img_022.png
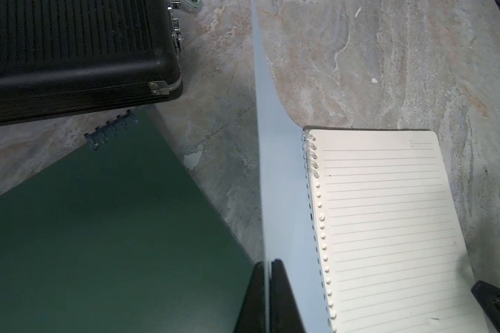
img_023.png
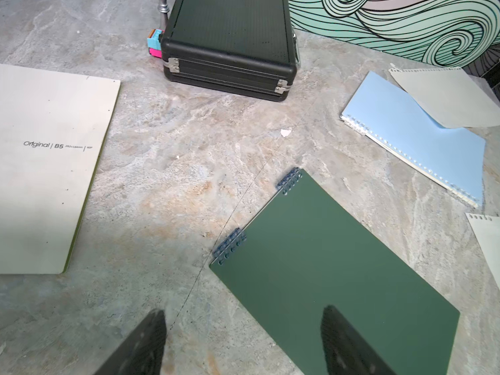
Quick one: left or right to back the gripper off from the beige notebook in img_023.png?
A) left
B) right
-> B)
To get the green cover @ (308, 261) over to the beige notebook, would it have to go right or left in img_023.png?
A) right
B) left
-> B)
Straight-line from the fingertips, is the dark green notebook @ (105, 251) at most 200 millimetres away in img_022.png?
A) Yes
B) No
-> A)
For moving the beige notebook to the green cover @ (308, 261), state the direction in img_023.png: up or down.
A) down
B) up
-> A)
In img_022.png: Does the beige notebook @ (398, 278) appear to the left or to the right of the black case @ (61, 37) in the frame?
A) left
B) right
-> B)
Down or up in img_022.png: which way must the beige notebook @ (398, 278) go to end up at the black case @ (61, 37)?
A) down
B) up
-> B)
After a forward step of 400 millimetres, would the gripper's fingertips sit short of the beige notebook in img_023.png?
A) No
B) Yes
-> A)
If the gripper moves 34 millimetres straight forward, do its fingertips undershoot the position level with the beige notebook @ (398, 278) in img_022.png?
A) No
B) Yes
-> B)
